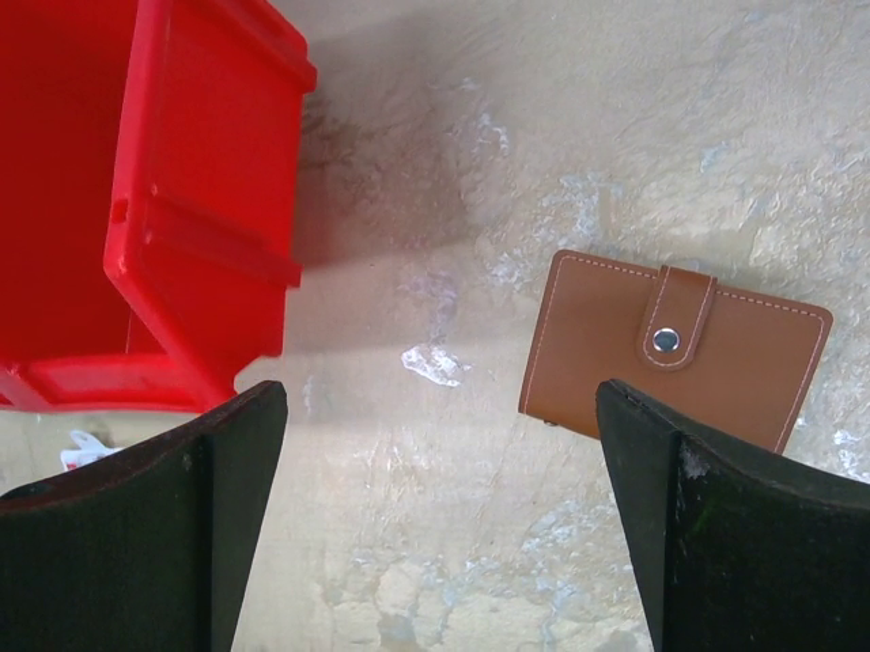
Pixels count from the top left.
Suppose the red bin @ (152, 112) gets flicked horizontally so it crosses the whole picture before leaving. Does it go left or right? right
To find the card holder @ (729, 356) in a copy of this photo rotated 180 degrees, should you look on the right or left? left
